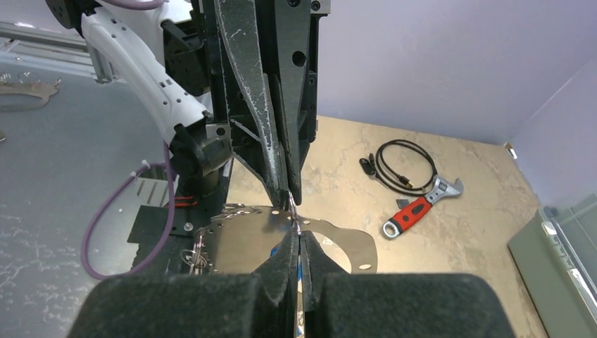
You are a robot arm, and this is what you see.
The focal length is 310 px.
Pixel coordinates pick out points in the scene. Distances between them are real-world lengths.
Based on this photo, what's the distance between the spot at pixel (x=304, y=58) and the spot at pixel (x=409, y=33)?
0.558 metres

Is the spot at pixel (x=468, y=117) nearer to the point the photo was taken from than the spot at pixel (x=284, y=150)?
No

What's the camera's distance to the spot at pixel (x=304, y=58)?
0.171 metres

